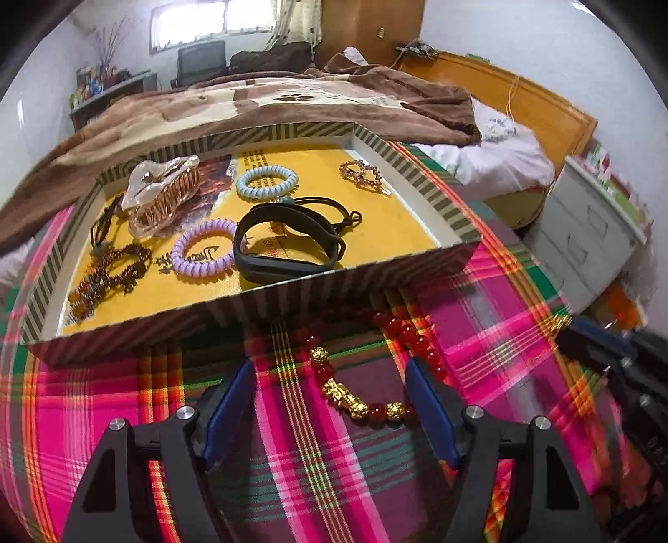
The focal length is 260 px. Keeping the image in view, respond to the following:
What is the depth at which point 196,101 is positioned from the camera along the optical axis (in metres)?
0.560

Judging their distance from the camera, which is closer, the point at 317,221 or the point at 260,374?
the point at 260,374

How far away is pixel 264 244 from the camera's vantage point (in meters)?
0.169

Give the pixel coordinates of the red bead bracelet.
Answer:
(376, 376)

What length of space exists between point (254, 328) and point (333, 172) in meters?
0.180

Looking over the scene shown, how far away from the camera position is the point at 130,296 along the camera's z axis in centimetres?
13.3

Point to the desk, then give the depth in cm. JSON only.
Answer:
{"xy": [479, 376], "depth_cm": 12.9}

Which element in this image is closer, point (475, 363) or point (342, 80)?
point (475, 363)

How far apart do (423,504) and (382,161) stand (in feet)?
0.939

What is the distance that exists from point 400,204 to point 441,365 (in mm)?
149

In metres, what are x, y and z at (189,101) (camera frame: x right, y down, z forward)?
(-0.456, -0.611, 0.552)

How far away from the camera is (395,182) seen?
0.757 feet

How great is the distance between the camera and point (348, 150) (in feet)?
0.930

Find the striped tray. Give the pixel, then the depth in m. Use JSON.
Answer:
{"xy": [259, 305], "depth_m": 0.120}

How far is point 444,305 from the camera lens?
15.8 cm

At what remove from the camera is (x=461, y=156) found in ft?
1.634

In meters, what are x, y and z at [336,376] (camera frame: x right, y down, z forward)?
(0.002, 0.042, 0.125)

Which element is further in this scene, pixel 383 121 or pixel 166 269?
pixel 383 121

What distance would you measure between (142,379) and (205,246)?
0.324 feet

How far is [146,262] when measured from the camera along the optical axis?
5.89 inches
